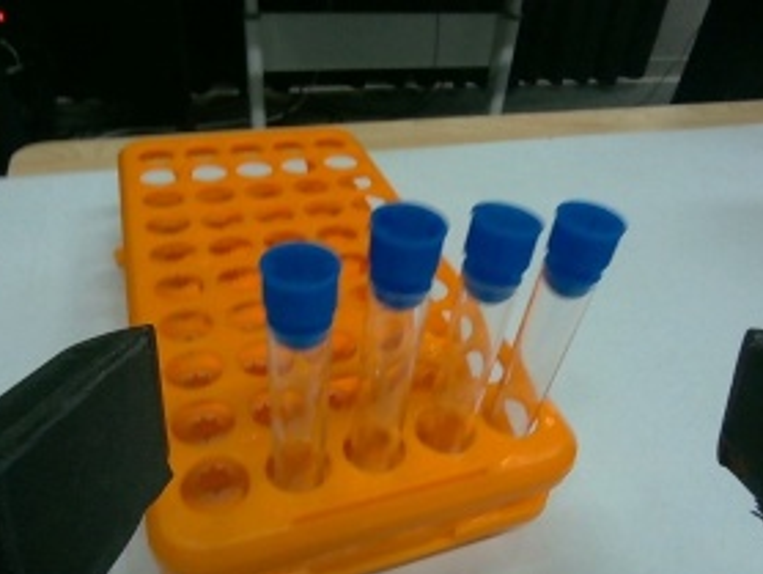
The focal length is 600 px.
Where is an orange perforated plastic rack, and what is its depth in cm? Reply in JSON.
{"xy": [226, 193], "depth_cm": 28.0}
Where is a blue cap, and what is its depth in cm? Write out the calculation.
Location: (300, 265)
Edges: (300, 243), (300, 347)
Apparent size = 347 - 243 = 104 px
True size ~ 2.2 cm
Distance from the camera = focal length * true size / apparent size = 600 * 2.2 / 104 = 12.7 cm
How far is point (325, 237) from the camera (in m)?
0.261
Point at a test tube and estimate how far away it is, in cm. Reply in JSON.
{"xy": [585, 232], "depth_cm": 13.5}
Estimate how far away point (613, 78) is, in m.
2.528
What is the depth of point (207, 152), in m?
0.314
